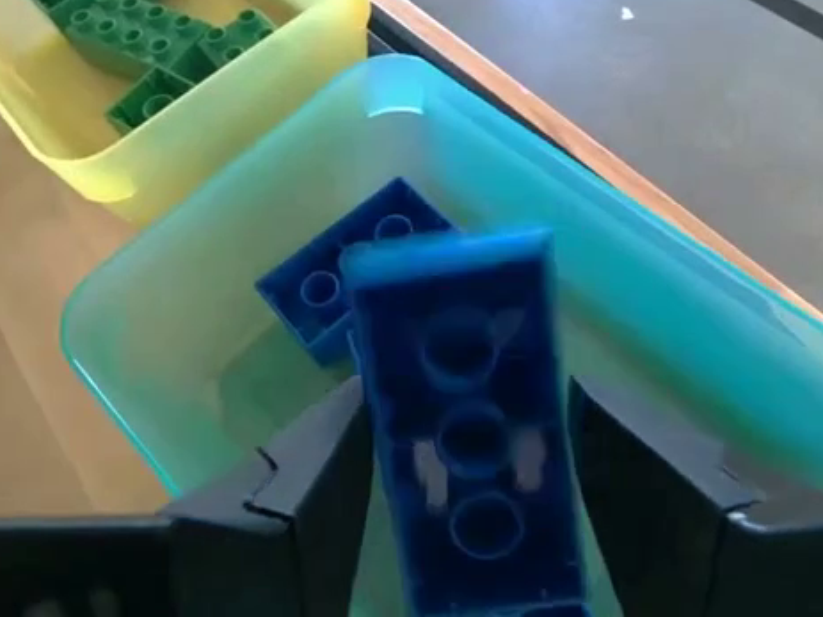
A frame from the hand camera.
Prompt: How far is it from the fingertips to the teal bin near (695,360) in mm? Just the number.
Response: 97

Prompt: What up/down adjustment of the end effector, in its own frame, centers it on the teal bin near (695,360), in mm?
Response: down by 23

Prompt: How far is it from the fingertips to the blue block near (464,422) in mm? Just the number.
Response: 18

